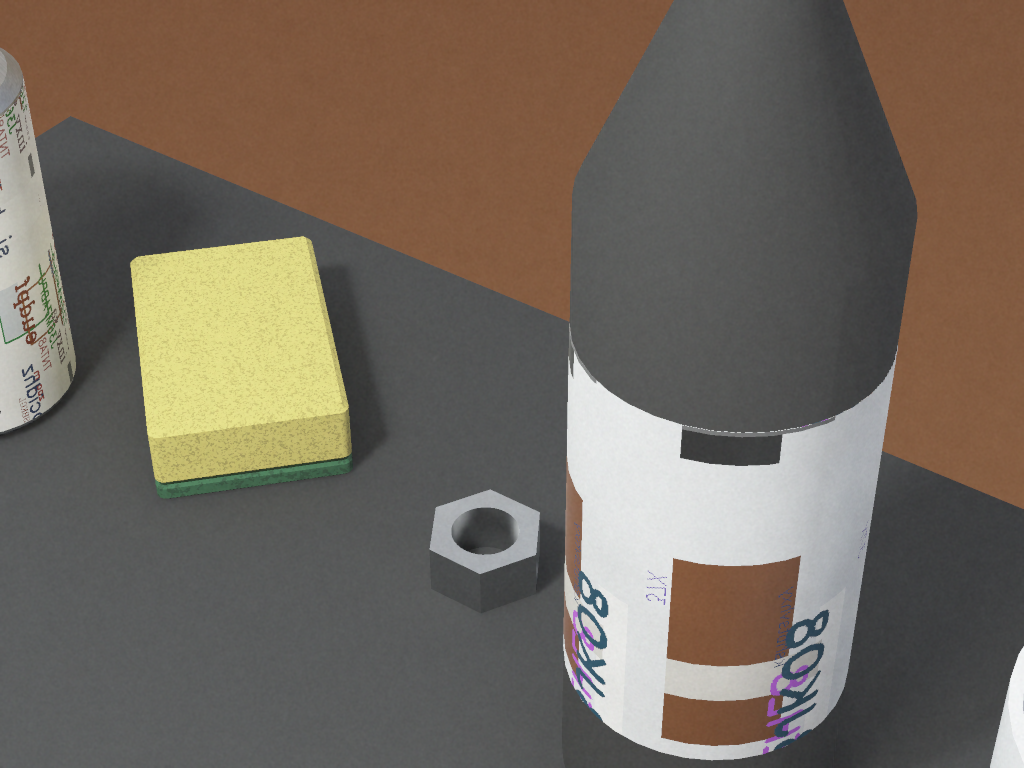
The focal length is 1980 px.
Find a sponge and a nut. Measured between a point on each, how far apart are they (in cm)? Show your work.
Sponge: at (239, 368), depth ≈ 64.1 cm
Nut: at (490, 571), depth ≈ 58.6 cm
Gap across the image ≈ 10.2 cm
Depth gap = 64.1 − 58.6 = 5.5 cm
Distance = √(gap across the image² + depth gap²) = √(10.2² + 5.5²) = 11.6 cm
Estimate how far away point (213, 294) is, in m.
0.672
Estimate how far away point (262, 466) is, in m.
0.634
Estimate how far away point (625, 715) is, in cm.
50.2
